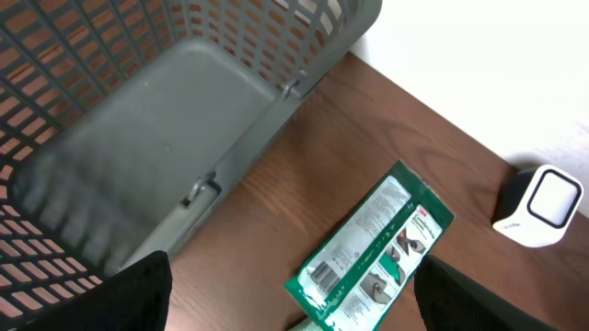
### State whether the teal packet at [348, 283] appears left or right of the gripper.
right

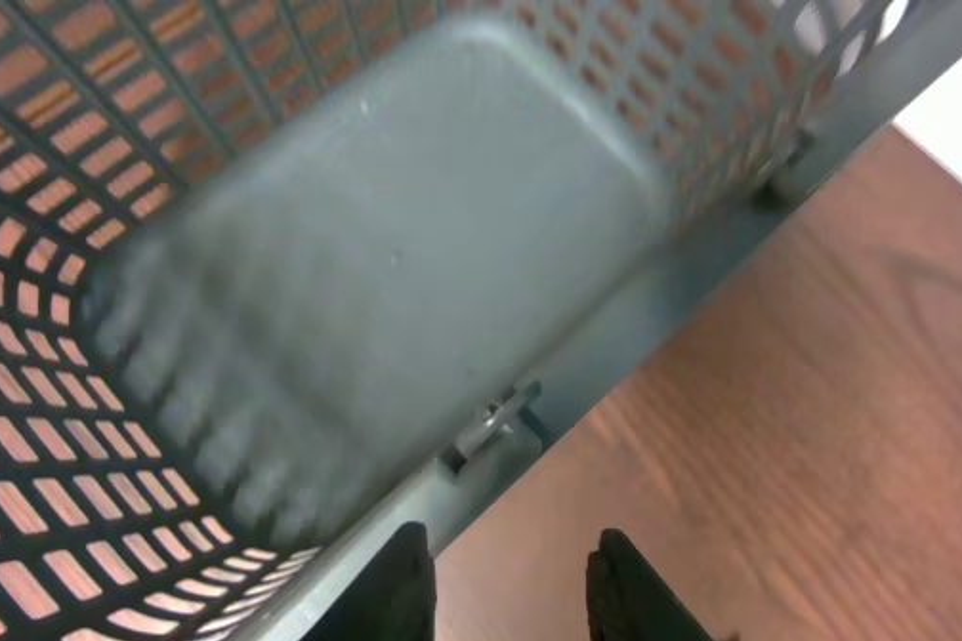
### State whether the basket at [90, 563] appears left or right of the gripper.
left

